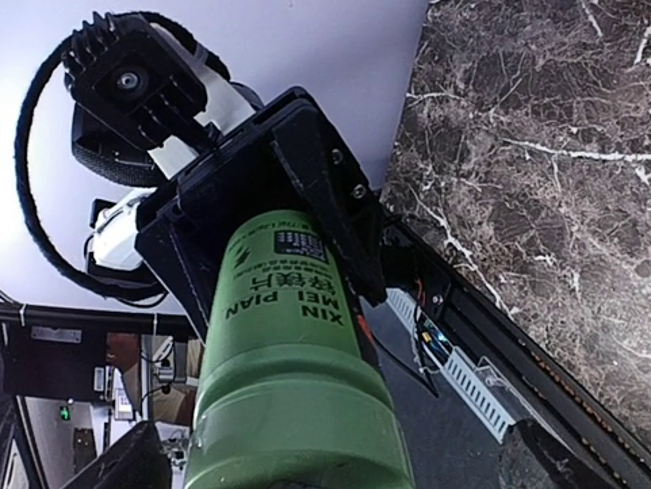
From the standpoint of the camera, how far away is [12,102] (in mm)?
585

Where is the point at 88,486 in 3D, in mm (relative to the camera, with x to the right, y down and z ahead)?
(-41, 43, 67)

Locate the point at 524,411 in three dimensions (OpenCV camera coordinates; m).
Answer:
(0.214, 0.183, 0.451)

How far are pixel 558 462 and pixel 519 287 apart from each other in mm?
442

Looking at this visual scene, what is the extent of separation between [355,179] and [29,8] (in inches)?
25.63

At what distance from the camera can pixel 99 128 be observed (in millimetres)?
233

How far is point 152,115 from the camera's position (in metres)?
0.159

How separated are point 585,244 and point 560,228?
3.6 cm

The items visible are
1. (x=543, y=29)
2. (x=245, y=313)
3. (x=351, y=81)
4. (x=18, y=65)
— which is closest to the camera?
(x=245, y=313)

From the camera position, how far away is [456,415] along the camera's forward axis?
55.7cm

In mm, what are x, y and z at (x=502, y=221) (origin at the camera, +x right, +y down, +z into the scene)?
(206, -25, 513)

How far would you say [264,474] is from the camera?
3.07 inches

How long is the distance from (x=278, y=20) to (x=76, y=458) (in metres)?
6.174

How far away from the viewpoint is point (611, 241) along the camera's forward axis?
0.370 meters

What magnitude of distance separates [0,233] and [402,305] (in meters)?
0.685

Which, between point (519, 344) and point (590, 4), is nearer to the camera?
point (590, 4)

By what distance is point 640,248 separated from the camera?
33.9 cm

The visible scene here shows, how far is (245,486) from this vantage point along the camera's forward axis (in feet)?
0.260

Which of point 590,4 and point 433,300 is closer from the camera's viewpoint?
point 590,4

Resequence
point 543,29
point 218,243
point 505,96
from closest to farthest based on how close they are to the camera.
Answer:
1. point 218,243
2. point 543,29
3. point 505,96

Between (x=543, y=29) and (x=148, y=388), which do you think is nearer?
(x=543, y=29)

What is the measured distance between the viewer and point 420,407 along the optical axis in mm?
636

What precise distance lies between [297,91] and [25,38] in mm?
614
